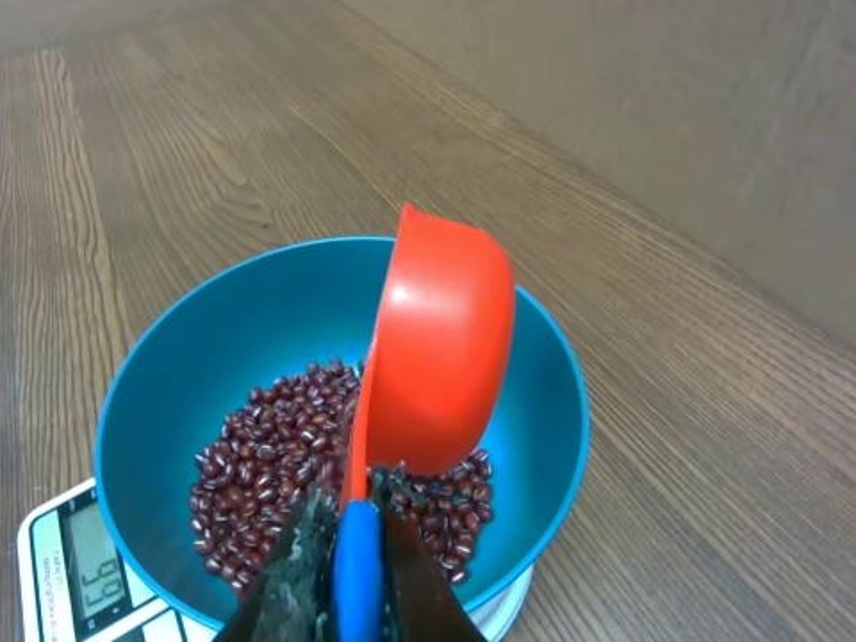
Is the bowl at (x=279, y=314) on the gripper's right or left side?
left
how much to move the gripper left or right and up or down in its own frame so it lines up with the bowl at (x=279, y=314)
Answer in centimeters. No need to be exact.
4 cm left, 4 cm down
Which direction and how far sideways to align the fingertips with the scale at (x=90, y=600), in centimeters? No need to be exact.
12 cm left
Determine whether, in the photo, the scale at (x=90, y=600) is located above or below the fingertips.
below
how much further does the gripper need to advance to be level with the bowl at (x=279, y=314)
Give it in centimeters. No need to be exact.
18 cm
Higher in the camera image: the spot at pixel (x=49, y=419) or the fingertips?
the spot at pixel (x=49, y=419)
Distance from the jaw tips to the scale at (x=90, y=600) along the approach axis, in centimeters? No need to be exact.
10 cm
